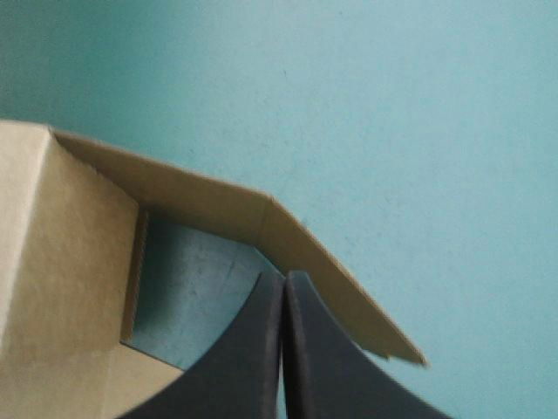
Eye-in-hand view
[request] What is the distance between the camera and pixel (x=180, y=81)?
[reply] 15.9 inches
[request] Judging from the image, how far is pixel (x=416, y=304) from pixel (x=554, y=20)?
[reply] 13.7 inches
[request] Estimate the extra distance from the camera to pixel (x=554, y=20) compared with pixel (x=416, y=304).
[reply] 3.6 inches
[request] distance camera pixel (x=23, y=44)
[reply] 15.5 inches
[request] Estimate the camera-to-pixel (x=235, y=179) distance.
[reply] 15.2 inches
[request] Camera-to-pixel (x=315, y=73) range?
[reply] 16.6 inches
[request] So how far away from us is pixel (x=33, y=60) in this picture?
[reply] 15.4 inches
